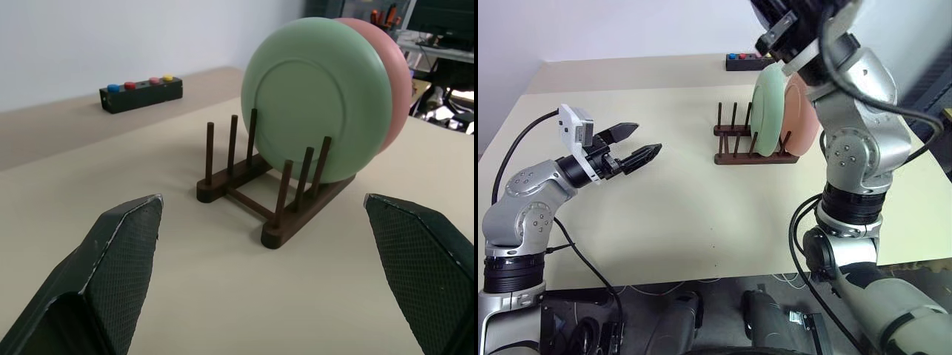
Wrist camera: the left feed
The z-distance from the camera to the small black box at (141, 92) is 585 mm.
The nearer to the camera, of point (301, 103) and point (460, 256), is point (460, 256).
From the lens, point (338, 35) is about 281 mm away.
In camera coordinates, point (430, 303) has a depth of 68 mm.
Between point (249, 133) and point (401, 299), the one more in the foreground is point (401, 299).
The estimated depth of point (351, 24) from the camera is 329 mm.
